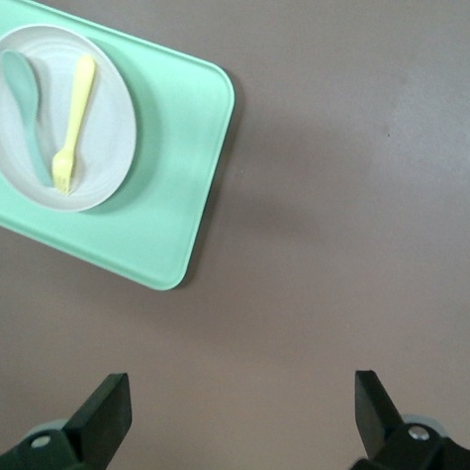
(1) Give the sideways, vertical and forward/back distances from the fingertips to the spoon at <19, 74>. Roughly is fine. Reply in plain English.
Solution: Roughly 26 centimeters to the left, 21 centimeters up and 28 centimeters forward.
(2) Give the sideways, vertical and forward/back distances from the fingertips to the fork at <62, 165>. Roughly is fine. Reply in plain English.
Solution: Roughly 22 centimeters to the left, 11 centimeters up and 29 centimeters forward.
(3) Give the sideways, vertical and forward/back distances from the fingertips to the tray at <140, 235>. Roughly is fine. Reply in plain English.
Solution: Roughly 14 centimeters to the left, 3 centimeters up and 30 centimeters forward.
(4) Give the sideways, vertical and forward/back distances from the fingertips to the plate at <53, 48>. Roughly is fine. Reply in plain English.
Solution: Roughly 22 centimeters to the left, 24 centimeters up and 28 centimeters forward.
